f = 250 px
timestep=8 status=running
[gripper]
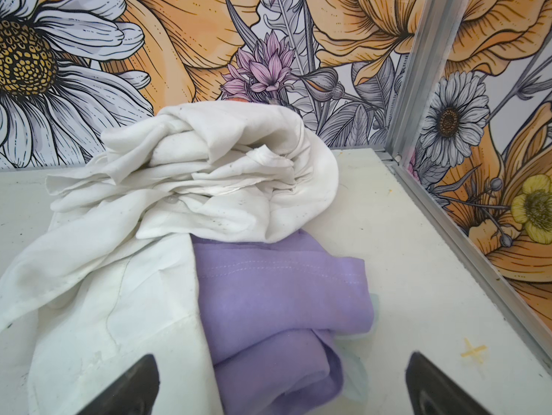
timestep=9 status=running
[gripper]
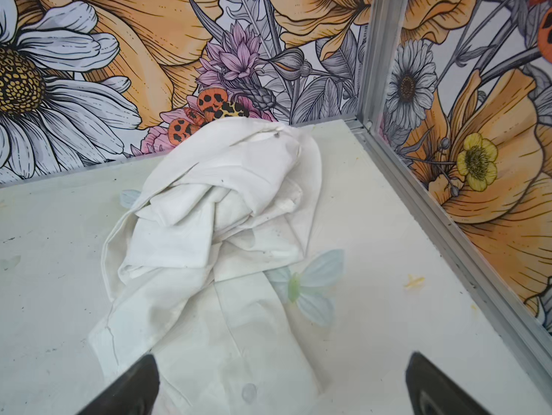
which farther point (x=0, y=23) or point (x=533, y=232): point (x=0, y=23)
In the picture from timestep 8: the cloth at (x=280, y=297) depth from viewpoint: 15.7 centimeters
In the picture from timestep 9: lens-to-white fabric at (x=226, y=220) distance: 23.8 centimeters
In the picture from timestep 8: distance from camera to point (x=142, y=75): 37.2 centimeters
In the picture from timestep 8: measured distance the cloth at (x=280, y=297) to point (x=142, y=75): 36.8 centimeters
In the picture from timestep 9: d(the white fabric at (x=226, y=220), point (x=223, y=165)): 4.8 centimeters
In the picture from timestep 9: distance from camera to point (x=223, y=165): 24.1 centimeters
